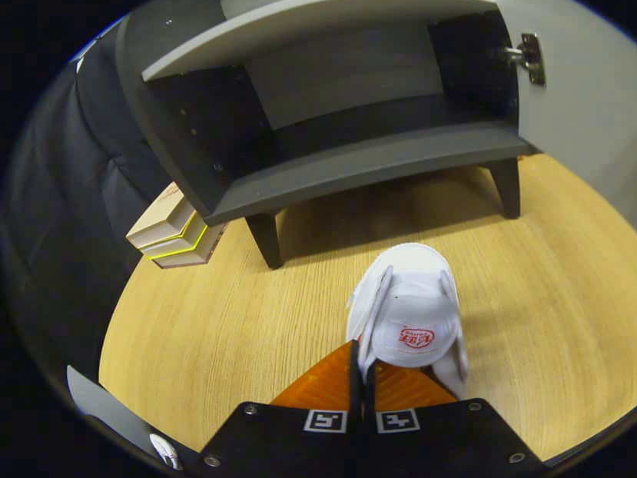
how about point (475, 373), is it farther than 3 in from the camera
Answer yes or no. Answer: yes
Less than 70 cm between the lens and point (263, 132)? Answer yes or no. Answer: yes
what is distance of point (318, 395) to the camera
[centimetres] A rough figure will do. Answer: 9 cm
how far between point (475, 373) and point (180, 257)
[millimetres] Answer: 453 mm
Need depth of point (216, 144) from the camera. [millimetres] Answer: 265 mm
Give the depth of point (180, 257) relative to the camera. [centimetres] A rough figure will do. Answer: 40 cm
